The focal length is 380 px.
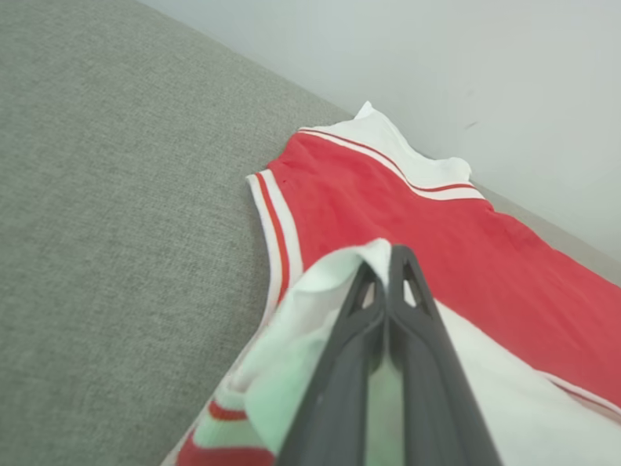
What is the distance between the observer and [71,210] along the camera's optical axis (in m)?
0.155

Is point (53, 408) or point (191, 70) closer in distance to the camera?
point (53, 408)

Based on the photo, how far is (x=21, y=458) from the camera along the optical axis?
0.105 metres

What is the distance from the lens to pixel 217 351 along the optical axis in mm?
141

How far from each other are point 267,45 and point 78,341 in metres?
0.407

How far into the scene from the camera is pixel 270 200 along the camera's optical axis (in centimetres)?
19.2

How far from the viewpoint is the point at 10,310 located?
0.413 feet

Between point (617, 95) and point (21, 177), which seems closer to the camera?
point (21, 177)

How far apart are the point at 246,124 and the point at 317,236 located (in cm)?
9.3

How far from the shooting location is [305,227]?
19.1 centimetres

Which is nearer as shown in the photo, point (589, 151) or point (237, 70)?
point (237, 70)

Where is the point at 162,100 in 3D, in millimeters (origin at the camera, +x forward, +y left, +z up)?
(222, 78, 71)

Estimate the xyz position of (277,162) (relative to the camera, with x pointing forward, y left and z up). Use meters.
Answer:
(0.223, 0.017, 0.039)

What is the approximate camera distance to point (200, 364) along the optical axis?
13.6 centimetres

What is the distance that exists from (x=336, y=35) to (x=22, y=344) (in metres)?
0.421

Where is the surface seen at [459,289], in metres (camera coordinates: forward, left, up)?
(0.223, -0.093, -0.036)

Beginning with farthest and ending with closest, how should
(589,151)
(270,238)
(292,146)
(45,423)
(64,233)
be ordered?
(589,151) > (292,146) > (270,238) > (64,233) > (45,423)

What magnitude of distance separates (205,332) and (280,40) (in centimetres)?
39.4

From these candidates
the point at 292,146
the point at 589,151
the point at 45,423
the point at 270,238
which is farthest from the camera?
the point at 589,151

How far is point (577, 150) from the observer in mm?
490

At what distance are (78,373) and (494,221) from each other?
0.289 metres

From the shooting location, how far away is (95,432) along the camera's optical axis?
114mm

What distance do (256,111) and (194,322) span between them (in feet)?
0.520
